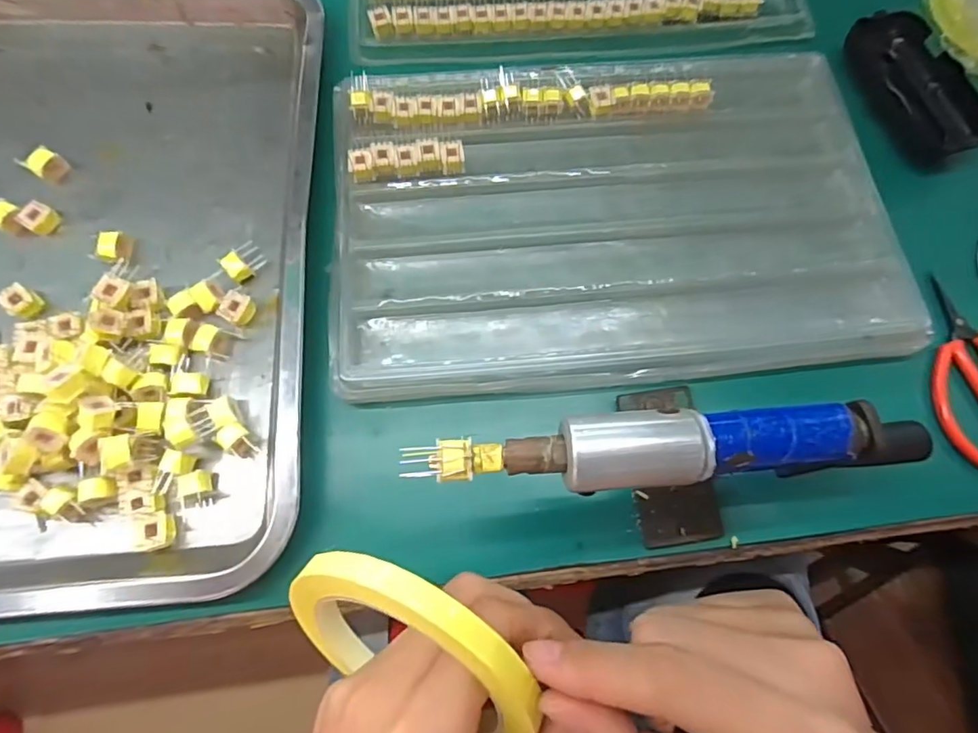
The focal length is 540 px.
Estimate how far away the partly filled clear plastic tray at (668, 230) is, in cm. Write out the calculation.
Edge pixels: (329, 283), (904, 252)
Real span ≈ 34.4 cm
Span in the image = √((904 - 329)² + (283 - 252)²) = 576 px
Distance from the camera = focal length · real span / span in the image = 540 · 34.4 / 576 = 32.2 cm
